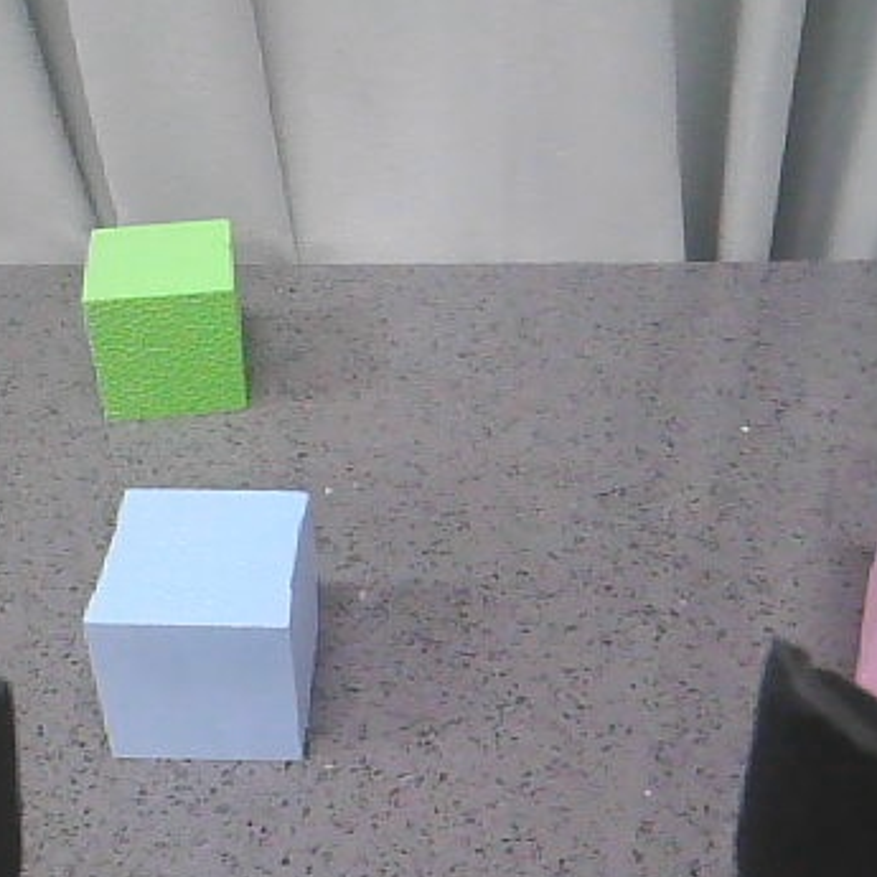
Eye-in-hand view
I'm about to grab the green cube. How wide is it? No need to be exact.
6 cm
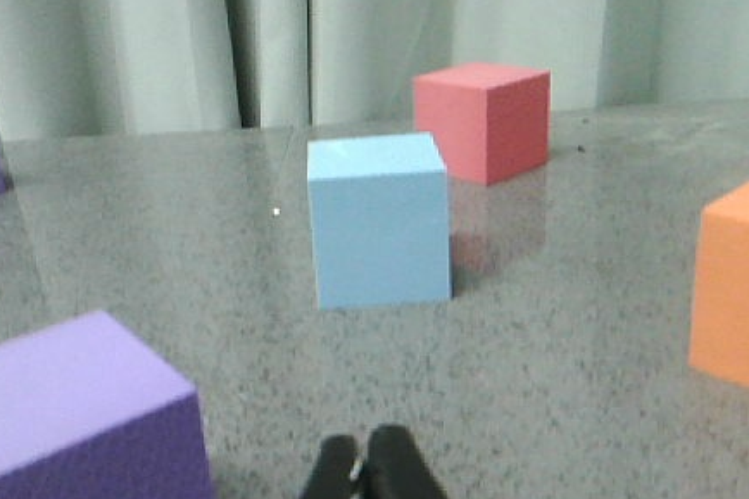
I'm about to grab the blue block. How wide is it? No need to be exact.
6 cm
